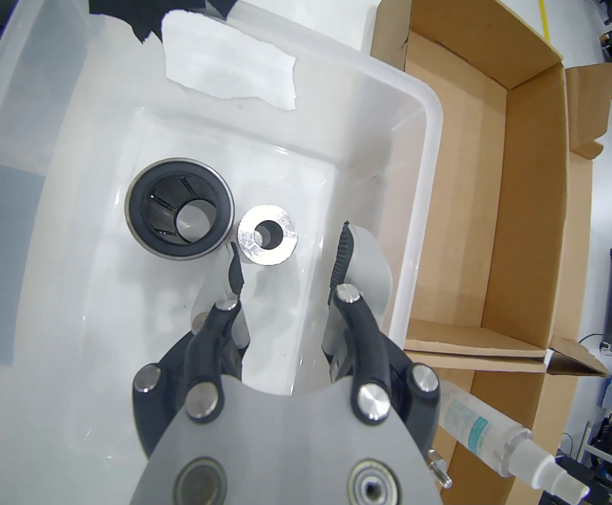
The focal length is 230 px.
Which side of the image is free of the black cylindrical bearing, left or right?
Right

If something struck the black cylindrical bearing on its right as seen in the photo, would the black cylindrical bearing move toward the middle or the edge of the frame?
The edge

